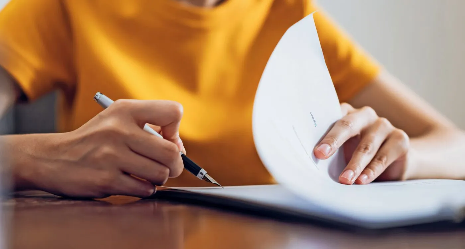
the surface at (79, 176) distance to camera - 0.384 m
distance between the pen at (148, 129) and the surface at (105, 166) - 0.047 m
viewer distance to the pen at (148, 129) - 0.398 m
